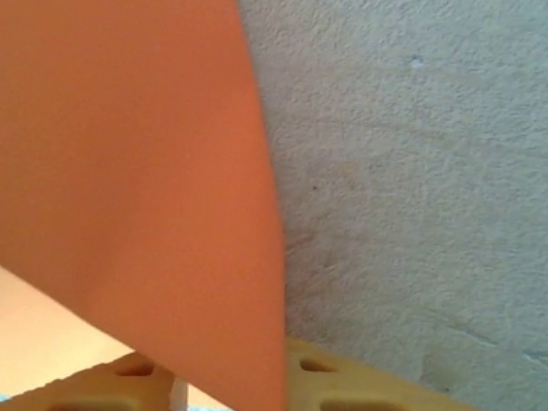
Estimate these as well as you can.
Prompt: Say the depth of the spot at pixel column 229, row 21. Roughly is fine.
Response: 0.09 m.

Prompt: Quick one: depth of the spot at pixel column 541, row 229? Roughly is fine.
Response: 0.08 m.

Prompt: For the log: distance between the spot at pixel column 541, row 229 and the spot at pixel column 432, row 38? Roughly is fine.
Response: 0.03 m.

